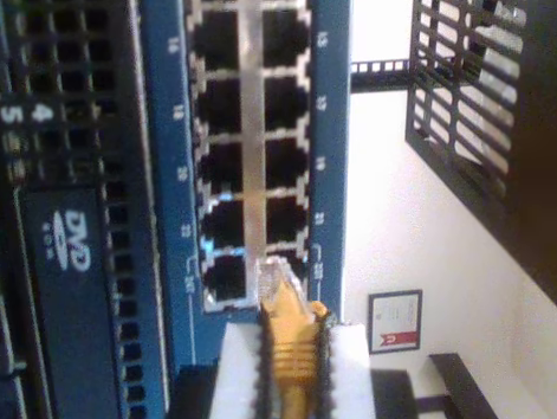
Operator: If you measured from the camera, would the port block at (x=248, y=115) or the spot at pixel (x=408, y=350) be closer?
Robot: the port block at (x=248, y=115)
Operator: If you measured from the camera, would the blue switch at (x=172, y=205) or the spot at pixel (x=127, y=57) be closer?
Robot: the spot at pixel (x=127, y=57)
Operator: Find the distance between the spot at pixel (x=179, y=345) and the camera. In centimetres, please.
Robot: 17.5cm
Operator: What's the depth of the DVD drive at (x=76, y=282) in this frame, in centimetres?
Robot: 15.4cm
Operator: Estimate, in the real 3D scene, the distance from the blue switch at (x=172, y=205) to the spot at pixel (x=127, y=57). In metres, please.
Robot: 0.037m
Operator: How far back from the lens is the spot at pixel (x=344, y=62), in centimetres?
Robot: 15.4cm
